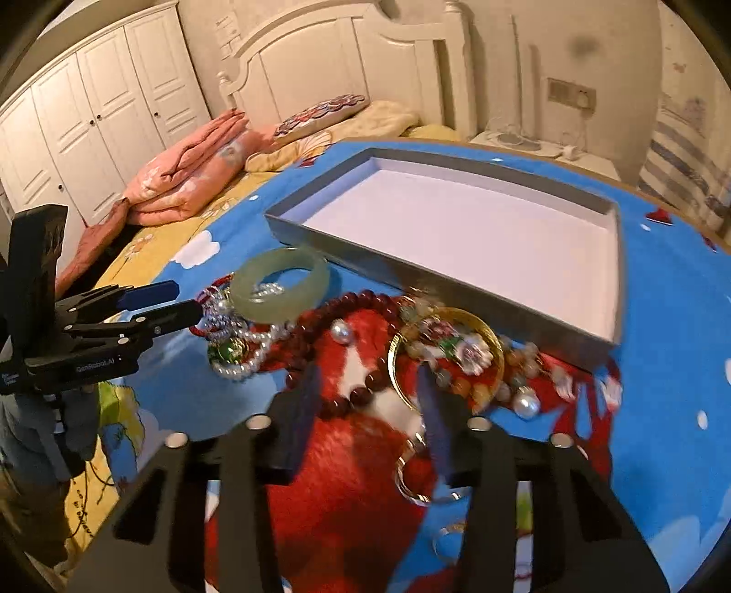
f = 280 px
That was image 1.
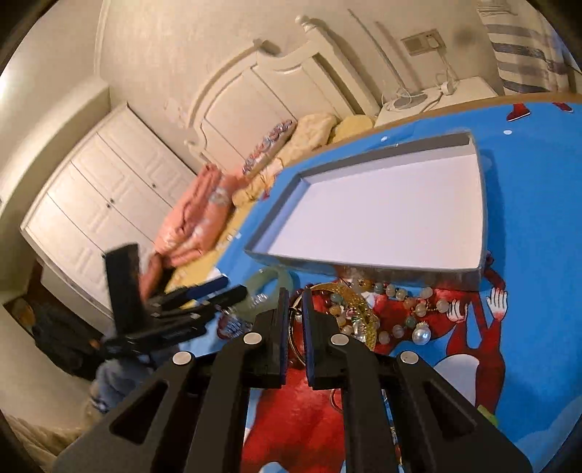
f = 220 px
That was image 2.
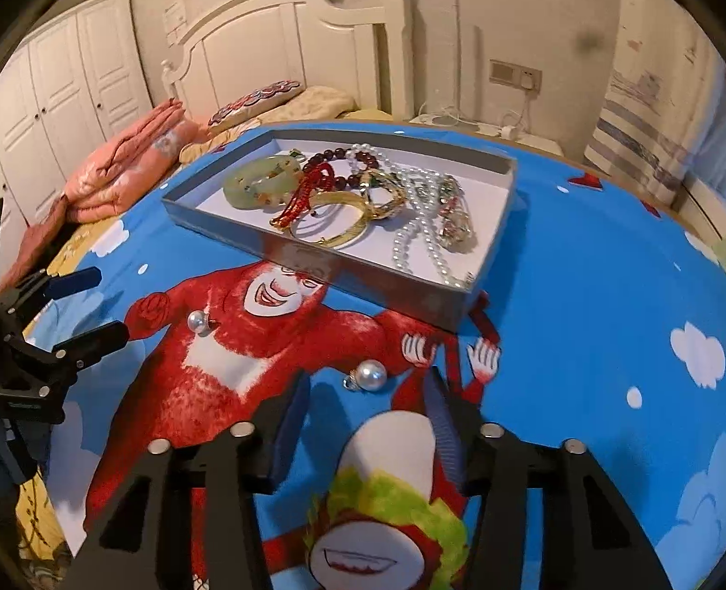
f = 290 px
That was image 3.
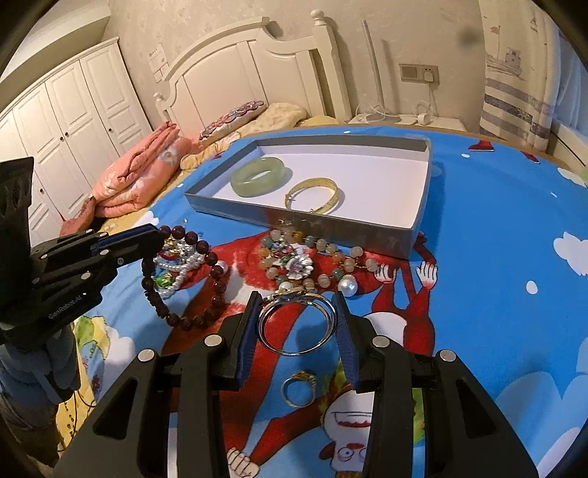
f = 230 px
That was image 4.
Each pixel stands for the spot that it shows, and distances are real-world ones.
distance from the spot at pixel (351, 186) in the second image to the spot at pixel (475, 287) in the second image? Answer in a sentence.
The direct distance between the spot at pixel (351, 186) in the second image and the spot at pixel (475, 287) in the second image works out to 0.223 meters.
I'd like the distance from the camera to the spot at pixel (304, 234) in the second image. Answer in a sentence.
The camera is separated from the spot at pixel (304, 234) in the second image by 0.305 meters.
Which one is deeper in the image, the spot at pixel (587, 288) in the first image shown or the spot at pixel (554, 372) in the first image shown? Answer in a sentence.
Of the two, the spot at pixel (554, 372) in the first image shown and the spot at pixel (587, 288) in the first image shown, the farther is the spot at pixel (587, 288) in the first image shown.
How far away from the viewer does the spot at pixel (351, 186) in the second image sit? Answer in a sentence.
The distance from the camera to the spot at pixel (351, 186) in the second image comes out to 0.303 meters.
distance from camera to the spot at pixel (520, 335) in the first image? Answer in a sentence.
The spot at pixel (520, 335) in the first image lies at roughly 0.146 meters from the camera.
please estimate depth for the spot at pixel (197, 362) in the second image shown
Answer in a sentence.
The image puts the spot at pixel (197, 362) in the second image shown at a depth of 0.065 meters.
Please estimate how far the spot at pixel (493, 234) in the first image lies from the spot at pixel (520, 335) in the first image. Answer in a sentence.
Measured point to point, the spot at pixel (493, 234) in the first image and the spot at pixel (520, 335) in the first image are 0.103 meters apart.
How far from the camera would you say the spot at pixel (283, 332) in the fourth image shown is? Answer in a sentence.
From where the picture was taken, the spot at pixel (283, 332) in the fourth image shown is about 0.147 meters away.
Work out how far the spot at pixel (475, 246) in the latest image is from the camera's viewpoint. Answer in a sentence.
The spot at pixel (475, 246) in the latest image is at a depth of 0.145 meters.
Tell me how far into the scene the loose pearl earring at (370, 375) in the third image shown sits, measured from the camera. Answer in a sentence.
The camera depth at the loose pearl earring at (370, 375) in the third image shown is 0.122 meters.
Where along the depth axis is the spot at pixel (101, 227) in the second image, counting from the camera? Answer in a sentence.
The camera depth at the spot at pixel (101, 227) in the second image is 1.567 meters.
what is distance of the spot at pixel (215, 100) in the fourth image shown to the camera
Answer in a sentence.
The distance between the lens and the spot at pixel (215, 100) in the fourth image shown is 1.205 meters.
